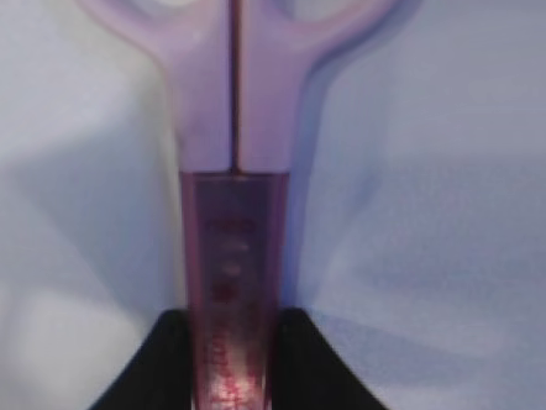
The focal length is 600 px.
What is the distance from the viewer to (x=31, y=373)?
116mm

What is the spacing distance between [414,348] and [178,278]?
0.151 ft

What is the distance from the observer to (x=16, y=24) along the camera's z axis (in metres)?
0.089

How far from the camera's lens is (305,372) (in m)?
0.093

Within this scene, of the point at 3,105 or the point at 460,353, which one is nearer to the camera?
the point at 3,105

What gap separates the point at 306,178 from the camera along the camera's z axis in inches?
3.97

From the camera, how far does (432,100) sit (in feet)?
0.318

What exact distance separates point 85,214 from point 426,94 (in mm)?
59

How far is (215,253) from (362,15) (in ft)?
0.140

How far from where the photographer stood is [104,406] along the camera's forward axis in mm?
82

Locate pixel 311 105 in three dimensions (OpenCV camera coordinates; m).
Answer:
(0.006, -0.015, 0.095)

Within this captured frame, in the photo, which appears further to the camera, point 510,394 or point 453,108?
point 510,394

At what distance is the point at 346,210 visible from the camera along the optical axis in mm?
104

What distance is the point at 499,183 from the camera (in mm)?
103

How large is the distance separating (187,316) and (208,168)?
0.031 meters

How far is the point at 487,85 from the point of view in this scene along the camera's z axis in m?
0.096

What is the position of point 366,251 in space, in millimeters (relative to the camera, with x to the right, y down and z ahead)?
(16, 8, 107)

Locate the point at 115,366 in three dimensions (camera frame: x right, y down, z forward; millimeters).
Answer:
(-30, 31, 115)

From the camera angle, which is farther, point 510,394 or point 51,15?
point 510,394

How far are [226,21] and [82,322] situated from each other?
6.2cm
